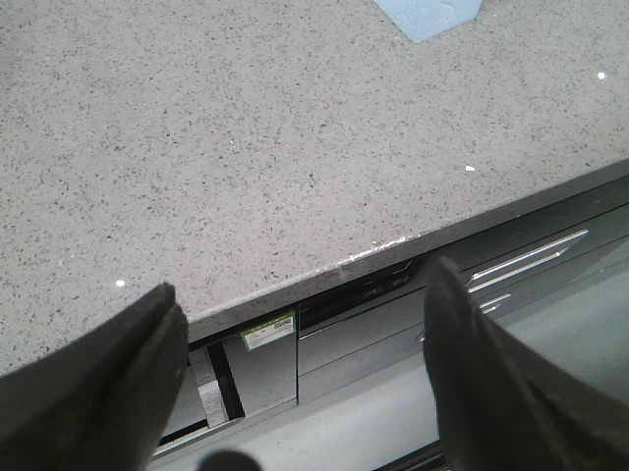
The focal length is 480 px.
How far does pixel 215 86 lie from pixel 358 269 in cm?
16.6

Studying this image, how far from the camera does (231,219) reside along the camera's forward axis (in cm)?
29.7

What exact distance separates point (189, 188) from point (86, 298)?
0.087m

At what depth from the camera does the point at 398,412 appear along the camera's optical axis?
102.1 centimetres

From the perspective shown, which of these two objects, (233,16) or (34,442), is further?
(233,16)

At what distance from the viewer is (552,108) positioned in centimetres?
34.4

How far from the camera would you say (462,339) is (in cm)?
9.6

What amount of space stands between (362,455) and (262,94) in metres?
0.876

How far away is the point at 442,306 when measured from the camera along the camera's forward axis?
10.7 centimetres

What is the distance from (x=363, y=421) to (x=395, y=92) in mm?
847

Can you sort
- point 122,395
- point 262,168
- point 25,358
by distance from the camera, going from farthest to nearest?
point 262,168 → point 25,358 → point 122,395

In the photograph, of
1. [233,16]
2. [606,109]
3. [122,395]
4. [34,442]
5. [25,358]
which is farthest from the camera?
[233,16]

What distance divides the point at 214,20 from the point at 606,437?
0.380m

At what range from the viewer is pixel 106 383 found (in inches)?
3.04

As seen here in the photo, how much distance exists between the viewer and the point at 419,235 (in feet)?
0.976

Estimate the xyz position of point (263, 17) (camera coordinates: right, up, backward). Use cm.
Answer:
(-4.0, 15.4, -38.0)

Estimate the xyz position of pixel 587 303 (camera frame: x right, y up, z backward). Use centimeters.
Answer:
(62.8, -20.8, -112.3)

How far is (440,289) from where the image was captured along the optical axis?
10.9cm

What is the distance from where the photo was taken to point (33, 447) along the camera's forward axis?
6.2 cm

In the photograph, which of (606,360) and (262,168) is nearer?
(262,168)

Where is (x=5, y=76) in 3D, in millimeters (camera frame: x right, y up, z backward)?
(-221, 98, -345)

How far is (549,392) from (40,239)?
0.957 feet

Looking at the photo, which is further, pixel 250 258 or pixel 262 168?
pixel 262 168
